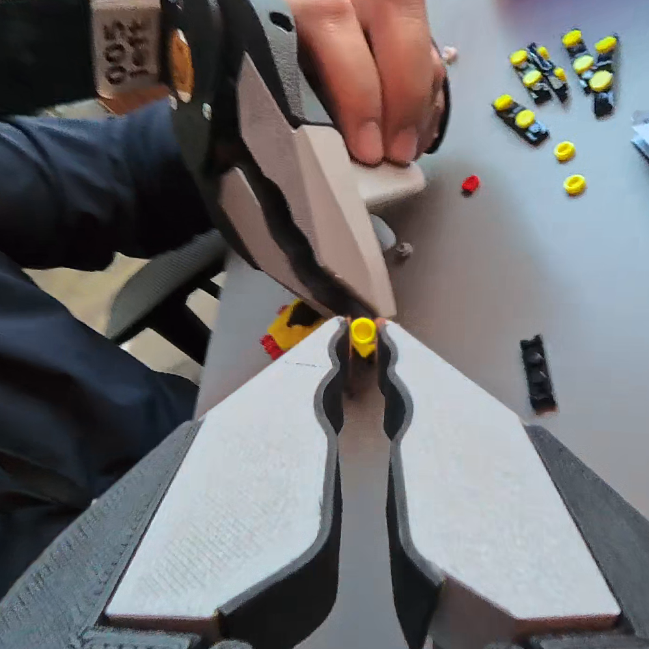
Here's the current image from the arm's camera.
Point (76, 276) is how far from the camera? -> about 2.968 m
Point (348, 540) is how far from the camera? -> about 0.202 m
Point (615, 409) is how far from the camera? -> about 0.160 m
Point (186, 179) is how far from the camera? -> about 0.452 m
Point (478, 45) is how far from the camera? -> about 0.324 m
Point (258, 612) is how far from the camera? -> about 0.063 m
